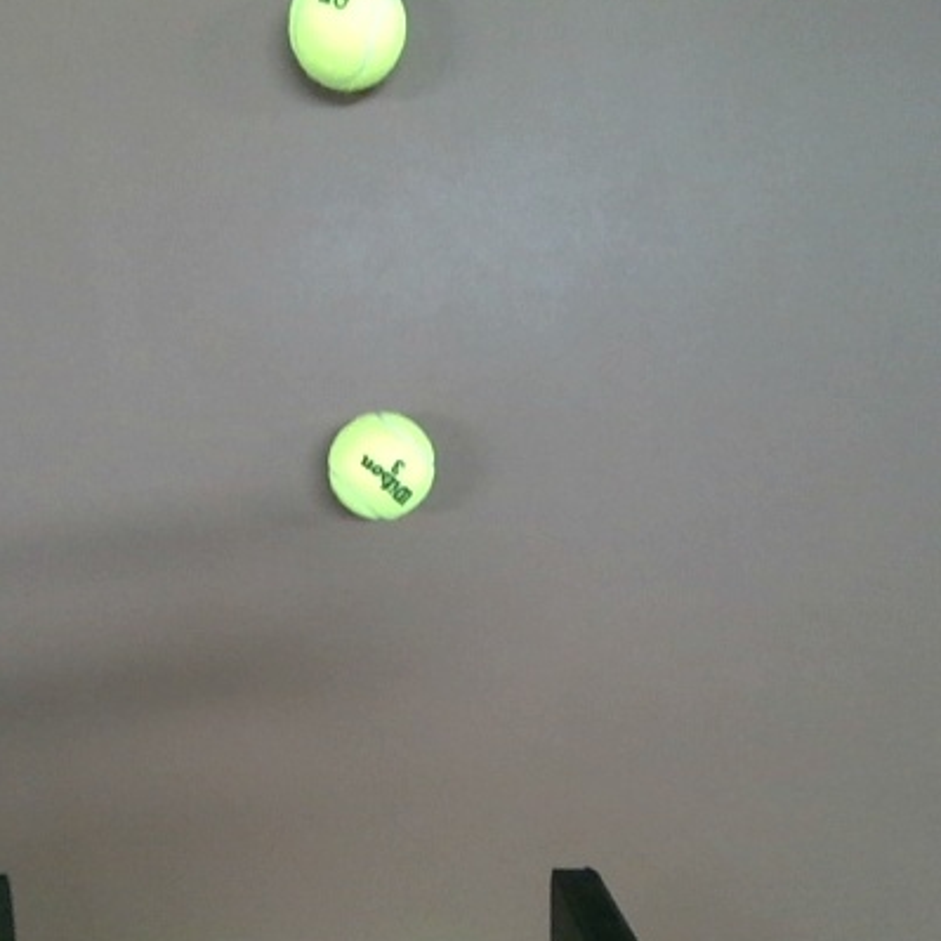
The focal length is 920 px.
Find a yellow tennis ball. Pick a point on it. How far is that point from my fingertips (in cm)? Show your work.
Where the fingertips would meet: pixel (282, 885), depth ≈ 16.4 cm
Yellow tennis ball: pixel (345, 24), depth ≈ 50.8 cm
Forward = object depth − fingertip depth = 50.8 − 16.4 = 34.4 cm
Right of the fingertips ≈ 1.2 cm
Down from the fingertips ≈ -35.6 cm
Distance = √(forward² + right² + down²) = √(34.4² + 1.2² + (-35.6)²) = 49.5 cm
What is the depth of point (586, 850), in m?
0.685
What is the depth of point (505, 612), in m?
0.645
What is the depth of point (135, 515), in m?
0.632
